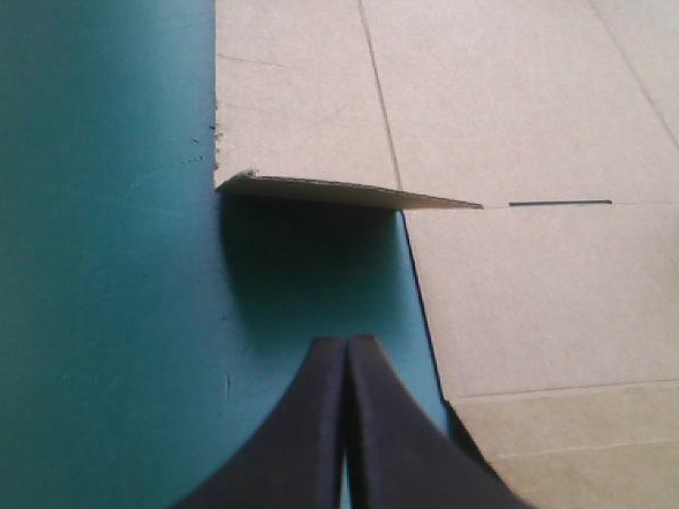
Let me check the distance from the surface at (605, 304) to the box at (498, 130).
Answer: around 4.5 inches
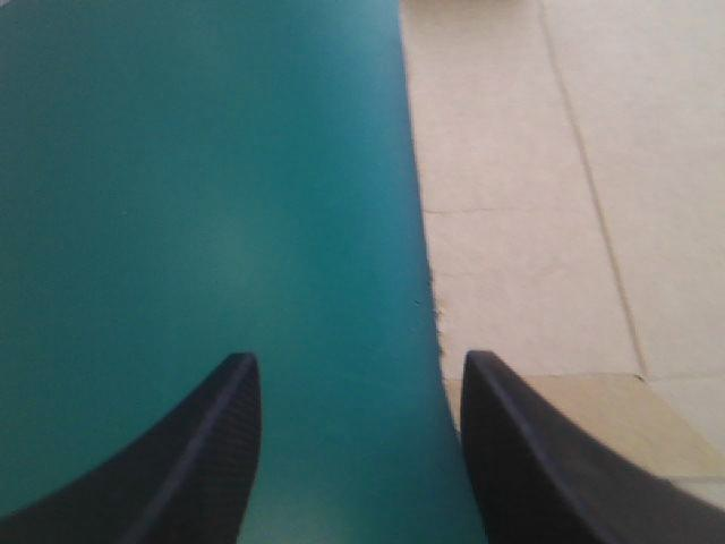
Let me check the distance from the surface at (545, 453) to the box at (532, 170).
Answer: around 10.8 inches
